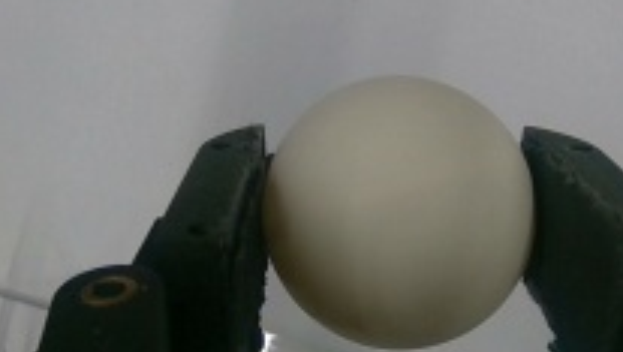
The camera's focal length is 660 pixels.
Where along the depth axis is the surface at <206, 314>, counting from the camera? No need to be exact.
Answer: 0.07 metres.
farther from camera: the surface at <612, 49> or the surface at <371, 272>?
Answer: The surface at <612, 49>.
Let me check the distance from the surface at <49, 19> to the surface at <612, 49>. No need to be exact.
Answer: 0.31 metres.
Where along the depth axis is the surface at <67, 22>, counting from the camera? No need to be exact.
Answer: 0.38 metres.
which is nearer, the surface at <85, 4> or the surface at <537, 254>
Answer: The surface at <537, 254>.
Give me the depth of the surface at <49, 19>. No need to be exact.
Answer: 0.39 metres.
